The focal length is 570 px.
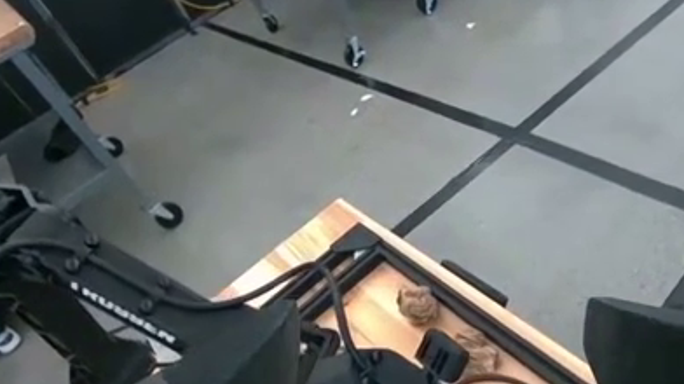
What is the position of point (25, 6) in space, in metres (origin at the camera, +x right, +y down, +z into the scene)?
(-2.061, -1.210, 3.925)

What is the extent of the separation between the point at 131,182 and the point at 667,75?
7.364ft

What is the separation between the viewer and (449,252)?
1.846 meters

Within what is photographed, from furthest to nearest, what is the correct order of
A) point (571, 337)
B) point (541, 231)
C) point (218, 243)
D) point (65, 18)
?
1. point (65, 18)
2. point (218, 243)
3. point (541, 231)
4. point (571, 337)

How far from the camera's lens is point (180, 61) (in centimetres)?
428.2

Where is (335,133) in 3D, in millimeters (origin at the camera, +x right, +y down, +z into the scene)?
(-21, -272, 2701)

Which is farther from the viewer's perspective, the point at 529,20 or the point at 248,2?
the point at 248,2

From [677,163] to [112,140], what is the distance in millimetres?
3066

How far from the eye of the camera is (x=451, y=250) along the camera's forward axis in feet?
6.069

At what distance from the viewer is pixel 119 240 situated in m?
2.740

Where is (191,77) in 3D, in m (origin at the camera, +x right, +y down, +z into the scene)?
(-1.010, -0.768, 3.968)

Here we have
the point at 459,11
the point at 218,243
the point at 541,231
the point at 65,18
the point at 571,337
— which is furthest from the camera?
the point at 65,18

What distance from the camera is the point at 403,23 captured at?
10.819ft

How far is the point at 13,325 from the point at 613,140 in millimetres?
2494

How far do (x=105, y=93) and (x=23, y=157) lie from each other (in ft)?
5.415

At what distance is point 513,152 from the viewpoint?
6.887 feet

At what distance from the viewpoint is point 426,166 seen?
224.8cm

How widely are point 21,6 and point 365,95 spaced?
2547mm

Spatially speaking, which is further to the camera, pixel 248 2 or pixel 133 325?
pixel 248 2

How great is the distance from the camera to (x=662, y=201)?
1645 mm

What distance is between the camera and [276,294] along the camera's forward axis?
83.8cm

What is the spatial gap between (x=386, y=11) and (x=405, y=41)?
0.483 meters

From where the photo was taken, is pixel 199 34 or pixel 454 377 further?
pixel 199 34
